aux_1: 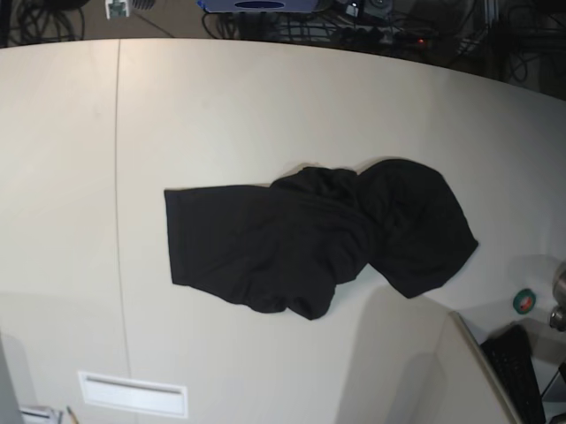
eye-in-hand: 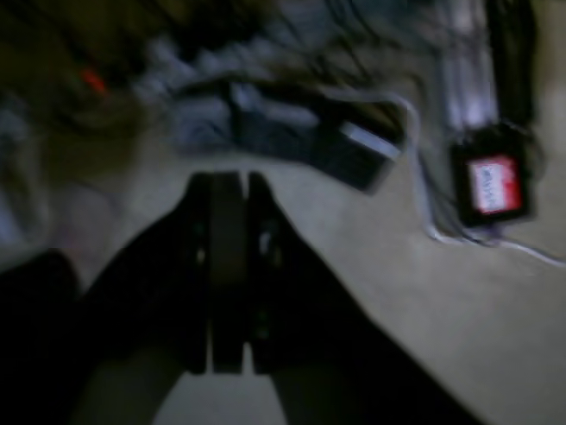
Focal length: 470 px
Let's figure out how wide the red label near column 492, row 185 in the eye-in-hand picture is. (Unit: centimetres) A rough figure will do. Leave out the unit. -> 7
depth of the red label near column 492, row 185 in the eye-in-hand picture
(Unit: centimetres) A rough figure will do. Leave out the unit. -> 68
